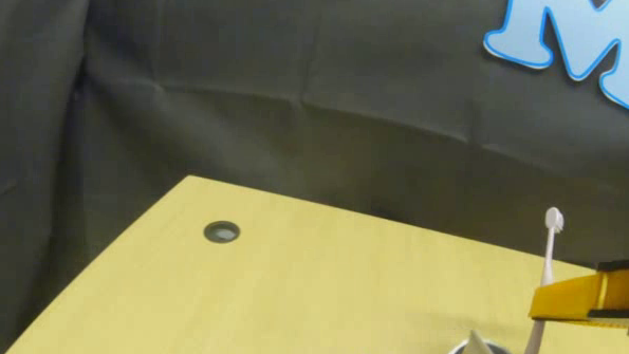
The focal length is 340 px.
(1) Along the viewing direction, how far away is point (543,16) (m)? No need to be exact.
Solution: approx. 0.45m
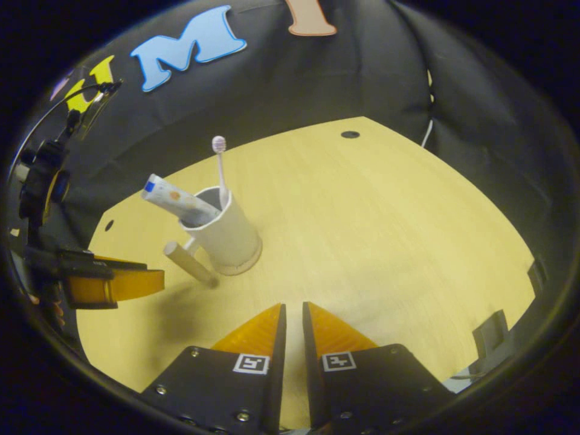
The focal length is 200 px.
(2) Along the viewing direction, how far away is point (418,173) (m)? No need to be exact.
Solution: approx. 0.32m
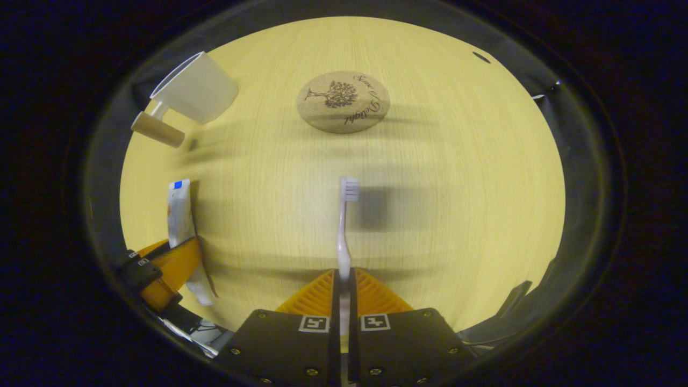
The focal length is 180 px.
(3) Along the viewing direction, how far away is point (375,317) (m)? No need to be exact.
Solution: approx. 0.07m
